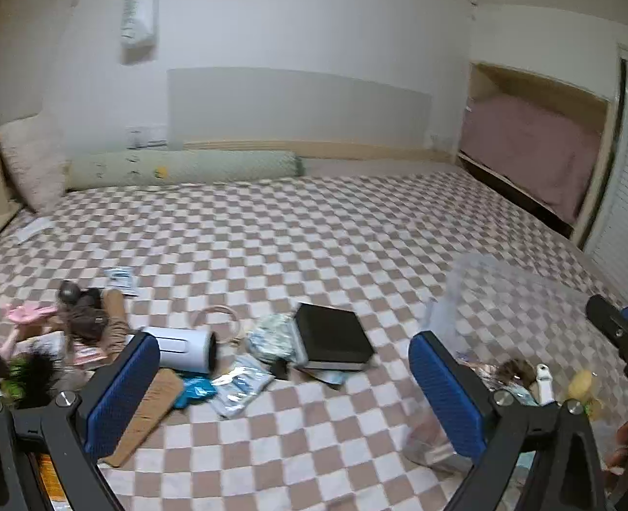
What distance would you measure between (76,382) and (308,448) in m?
0.329

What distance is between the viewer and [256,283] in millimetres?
601

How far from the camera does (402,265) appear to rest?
2.330 ft

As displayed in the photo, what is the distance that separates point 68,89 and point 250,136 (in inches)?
30.86

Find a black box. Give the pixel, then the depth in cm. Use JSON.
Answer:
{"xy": [333, 336], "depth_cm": 44.7}

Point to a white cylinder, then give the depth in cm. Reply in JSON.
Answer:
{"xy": [183, 349], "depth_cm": 38.5}

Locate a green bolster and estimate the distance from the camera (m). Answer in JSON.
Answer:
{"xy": [188, 168], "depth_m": 0.951}

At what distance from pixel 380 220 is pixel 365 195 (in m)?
0.178

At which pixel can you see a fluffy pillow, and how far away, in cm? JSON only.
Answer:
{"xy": [29, 163], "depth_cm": 56.9}

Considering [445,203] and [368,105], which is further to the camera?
[368,105]

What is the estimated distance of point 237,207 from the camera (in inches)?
34.13

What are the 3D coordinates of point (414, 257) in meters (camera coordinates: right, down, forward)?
(0.262, 0.006, 0.746)

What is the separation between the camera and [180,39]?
781mm

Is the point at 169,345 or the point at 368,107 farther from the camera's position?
the point at 368,107

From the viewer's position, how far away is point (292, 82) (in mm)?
1014

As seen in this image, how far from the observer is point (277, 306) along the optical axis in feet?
1.827

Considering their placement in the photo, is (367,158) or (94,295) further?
(367,158)

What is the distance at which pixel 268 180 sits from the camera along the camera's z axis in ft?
3.434

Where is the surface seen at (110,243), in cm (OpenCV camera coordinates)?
(-51.8, -2.8, 63.6)

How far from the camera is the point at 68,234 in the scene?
0.616 m

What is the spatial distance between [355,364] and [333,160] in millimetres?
982
